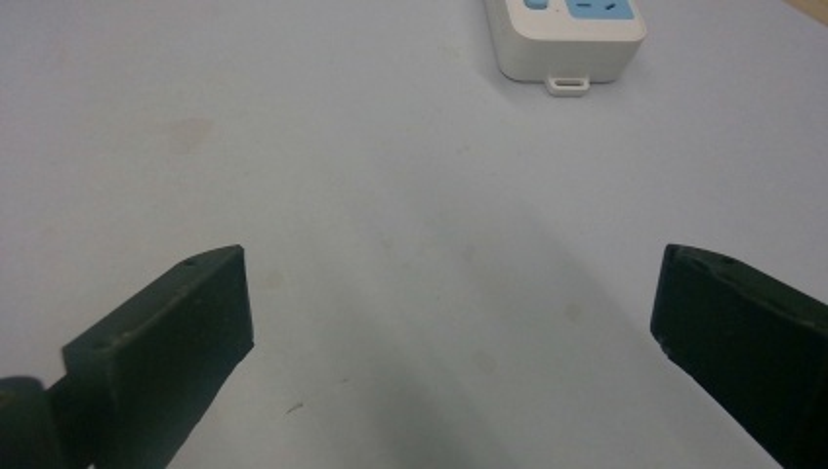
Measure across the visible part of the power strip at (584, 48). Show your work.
Physical size ≈ 7.1 cm
Edge pixels: (495, 48), (637, 48)
Size in the image = 637 - 495 = 142 px
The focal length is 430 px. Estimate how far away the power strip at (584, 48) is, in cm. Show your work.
Depth = focal length · physical size / size in the image = 430 · 7.1 / 142 = 21.5 cm
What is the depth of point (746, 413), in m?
0.07
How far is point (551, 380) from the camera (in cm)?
15.8
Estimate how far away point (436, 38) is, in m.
0.24
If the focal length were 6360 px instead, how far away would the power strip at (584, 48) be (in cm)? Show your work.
Depth = focal length · physical size / size in the image = 6360 · 7.1 / 142 = 318.0 cm
